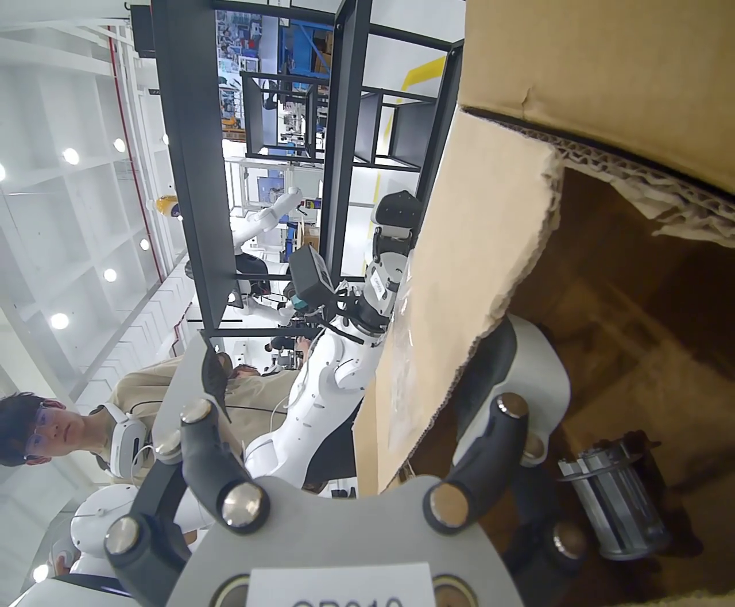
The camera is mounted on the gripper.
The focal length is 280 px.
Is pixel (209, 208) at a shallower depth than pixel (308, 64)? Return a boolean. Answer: True
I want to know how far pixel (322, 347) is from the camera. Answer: 423 mm.
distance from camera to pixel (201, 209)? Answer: 625 mm.
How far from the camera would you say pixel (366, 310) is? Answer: 346 mm.
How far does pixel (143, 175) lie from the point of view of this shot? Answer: 4485 mm.
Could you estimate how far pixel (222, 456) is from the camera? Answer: 72 mm.
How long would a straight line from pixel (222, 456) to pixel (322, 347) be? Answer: 353 mm.
